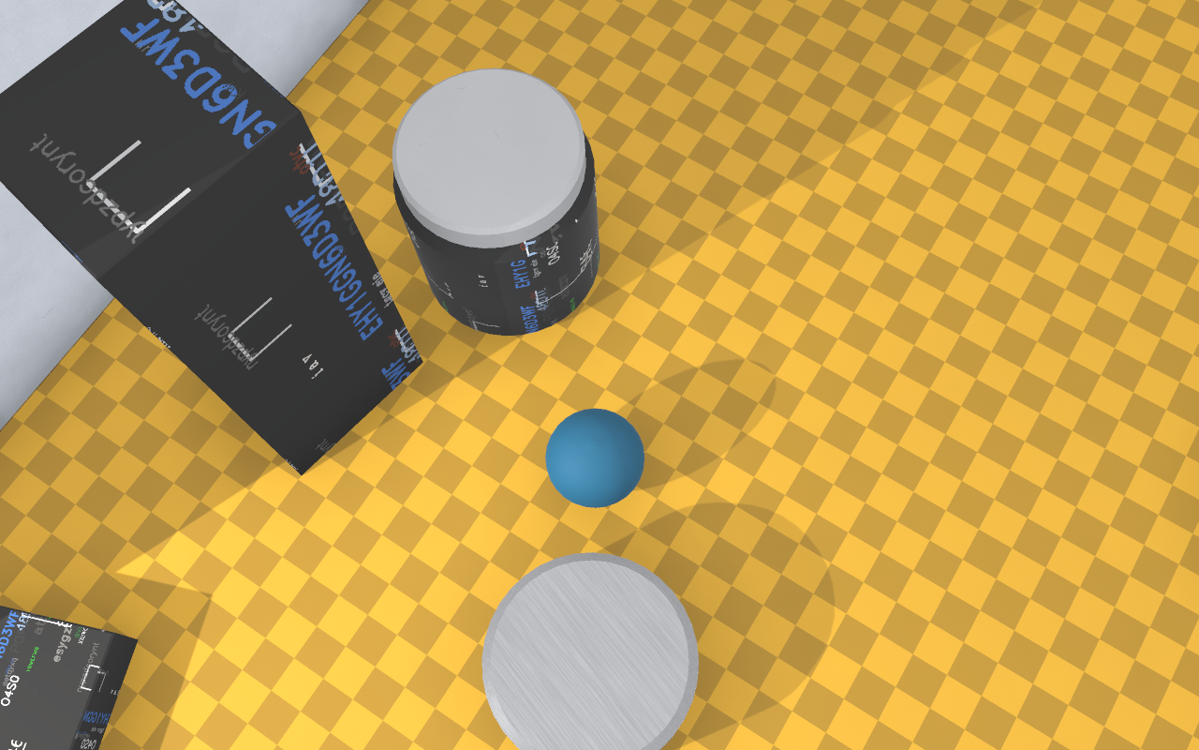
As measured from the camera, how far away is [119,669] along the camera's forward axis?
17.96 inches

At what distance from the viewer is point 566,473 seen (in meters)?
0.452

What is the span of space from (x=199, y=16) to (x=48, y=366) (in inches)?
7.02

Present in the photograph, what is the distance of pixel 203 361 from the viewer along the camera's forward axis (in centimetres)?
37.0

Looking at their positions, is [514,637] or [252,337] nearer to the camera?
[252,337]

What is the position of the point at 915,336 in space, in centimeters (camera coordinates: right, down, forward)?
(14.6, -1.8, 50.7)

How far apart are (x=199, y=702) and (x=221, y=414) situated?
0.127m

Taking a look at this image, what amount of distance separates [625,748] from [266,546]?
0.597ft

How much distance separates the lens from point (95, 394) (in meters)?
0.509

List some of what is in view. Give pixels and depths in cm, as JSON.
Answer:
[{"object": "jar", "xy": [499, 200], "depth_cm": 42.5}, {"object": "can", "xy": [590, 657], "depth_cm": 42.6}]

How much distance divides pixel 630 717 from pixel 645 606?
4.2cm

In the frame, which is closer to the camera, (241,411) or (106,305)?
(241,411)

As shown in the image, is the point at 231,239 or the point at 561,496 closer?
the point at 231,239

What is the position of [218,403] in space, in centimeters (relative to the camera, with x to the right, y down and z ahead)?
(-17.5, 1.3, 50.5)

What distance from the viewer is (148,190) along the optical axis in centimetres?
31.2

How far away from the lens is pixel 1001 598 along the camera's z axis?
1.522 ft

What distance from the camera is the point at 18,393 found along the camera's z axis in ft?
1.673

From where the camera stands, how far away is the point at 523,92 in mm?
442
